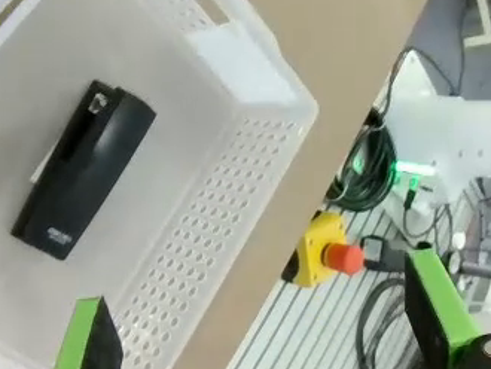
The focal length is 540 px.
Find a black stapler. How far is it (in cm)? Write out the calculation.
Pixel: (101, 137)
Opposite edges: (38, 248), (127, 93)
Apparent size = √((127 − 38)² + (248 − 93)²) = 179 px
Real size ≈ 10.9 cm
Distance = focal length × real size / apparent size = 540 × 10.9 / 179 = 32.9 cm
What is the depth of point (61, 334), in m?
0.35
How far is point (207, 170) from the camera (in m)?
0.43
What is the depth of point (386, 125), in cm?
79.6
